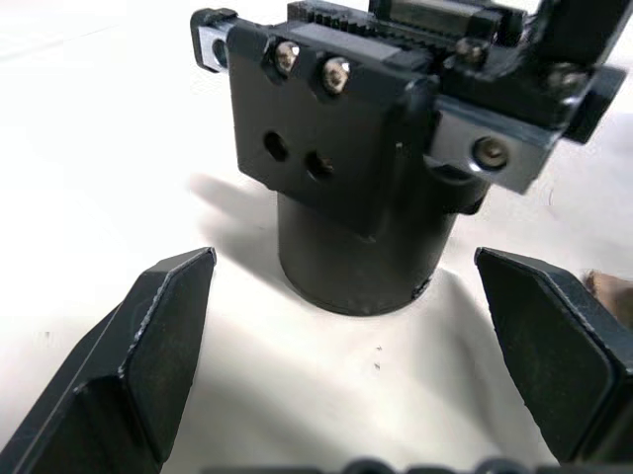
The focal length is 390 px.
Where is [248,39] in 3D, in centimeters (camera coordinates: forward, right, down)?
(6.5, -1.1, -3.3)

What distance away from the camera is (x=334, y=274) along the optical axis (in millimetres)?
93

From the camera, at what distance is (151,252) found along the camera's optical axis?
11.4cm

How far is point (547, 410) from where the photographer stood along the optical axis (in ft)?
0.231

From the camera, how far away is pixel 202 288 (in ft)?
0.308

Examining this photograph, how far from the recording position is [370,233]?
6.9cm

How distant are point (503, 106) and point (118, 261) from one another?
0.343 ft

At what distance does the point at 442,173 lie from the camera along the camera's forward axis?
69mm

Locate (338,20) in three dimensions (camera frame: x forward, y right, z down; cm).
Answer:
(7.5, 0.4, -4.2)

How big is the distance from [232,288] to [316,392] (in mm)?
37

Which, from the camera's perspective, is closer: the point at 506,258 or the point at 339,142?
the point at 339,142

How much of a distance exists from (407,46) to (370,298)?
58 mm

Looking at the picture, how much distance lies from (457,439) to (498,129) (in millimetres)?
63

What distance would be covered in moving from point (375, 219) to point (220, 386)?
0.053m

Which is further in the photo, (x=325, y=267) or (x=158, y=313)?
(x=325, y=267)

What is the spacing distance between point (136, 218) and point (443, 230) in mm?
94

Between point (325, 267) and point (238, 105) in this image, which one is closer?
point (238, 105)

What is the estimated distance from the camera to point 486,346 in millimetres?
96

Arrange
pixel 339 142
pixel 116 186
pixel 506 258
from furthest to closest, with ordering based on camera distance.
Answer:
pixel 116 186 > pixel 506 258 > pixel 339 142

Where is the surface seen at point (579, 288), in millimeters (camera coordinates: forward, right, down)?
(71, 49, 11)

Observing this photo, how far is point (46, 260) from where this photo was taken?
0.109 metres

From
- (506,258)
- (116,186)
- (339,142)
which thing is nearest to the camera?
(339,142)

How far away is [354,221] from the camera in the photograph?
69mm
